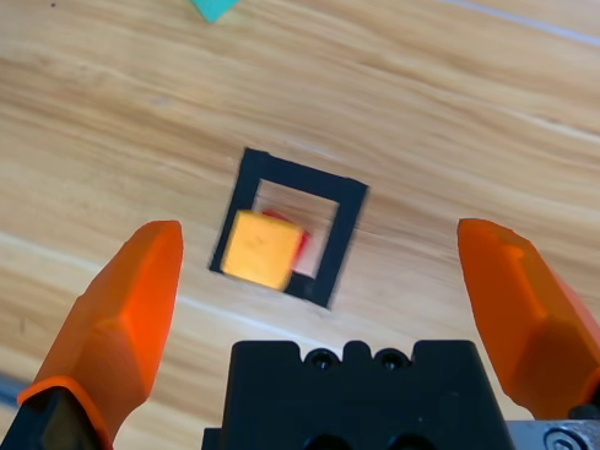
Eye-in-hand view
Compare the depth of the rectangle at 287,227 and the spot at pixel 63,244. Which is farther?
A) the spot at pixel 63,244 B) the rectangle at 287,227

A) the spot at pixel 63,244

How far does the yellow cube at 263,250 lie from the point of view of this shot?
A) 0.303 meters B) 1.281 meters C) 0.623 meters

A) 0.303 meters

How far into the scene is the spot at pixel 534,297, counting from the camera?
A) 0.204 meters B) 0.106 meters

B) 0.106 meters

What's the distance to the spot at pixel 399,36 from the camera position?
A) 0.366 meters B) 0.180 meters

A) 0.366 meters

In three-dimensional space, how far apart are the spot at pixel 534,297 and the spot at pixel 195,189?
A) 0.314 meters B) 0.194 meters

A) 0.314 meters

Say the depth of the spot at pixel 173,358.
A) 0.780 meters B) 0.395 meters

B) 0.395 meters

